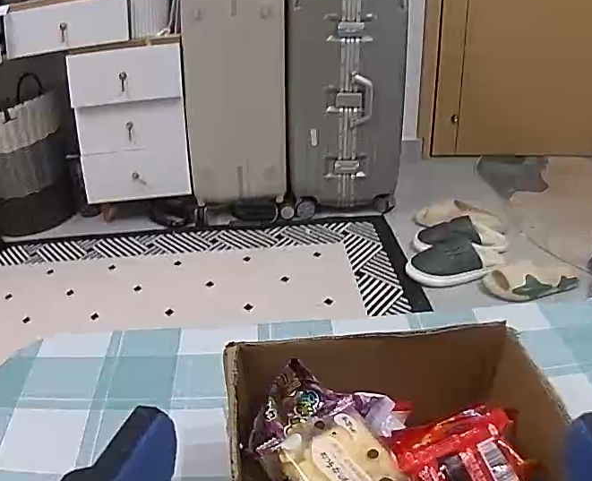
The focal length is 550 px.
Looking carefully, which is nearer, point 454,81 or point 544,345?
point 544,345

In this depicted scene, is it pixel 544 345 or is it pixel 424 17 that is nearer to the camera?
pixel 544 345

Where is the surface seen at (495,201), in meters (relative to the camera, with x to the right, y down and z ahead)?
(0.826, -0.166, 2.189)

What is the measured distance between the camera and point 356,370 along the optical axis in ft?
1.344

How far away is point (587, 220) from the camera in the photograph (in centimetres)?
202.3

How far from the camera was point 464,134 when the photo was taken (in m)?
2.583

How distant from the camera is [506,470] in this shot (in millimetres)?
314

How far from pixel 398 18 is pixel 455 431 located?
1.644 metres

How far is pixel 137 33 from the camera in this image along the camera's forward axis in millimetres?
1710

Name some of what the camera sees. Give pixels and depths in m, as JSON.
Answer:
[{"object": "purple bag", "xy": [297, 404], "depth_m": 0.393}, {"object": "pale yellow pack", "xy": [338, 471], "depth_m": 0.342}]

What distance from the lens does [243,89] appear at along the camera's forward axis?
5.916ft

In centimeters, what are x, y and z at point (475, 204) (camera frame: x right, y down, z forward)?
(72.8, -15.1, 217.0)

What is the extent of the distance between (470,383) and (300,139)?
1.557m

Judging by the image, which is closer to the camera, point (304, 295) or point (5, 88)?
point (304, 295)

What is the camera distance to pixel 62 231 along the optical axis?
2.026 metres

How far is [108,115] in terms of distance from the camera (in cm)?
182.4

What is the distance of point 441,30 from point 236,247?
54.40 inches

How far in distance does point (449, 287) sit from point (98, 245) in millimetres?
1223
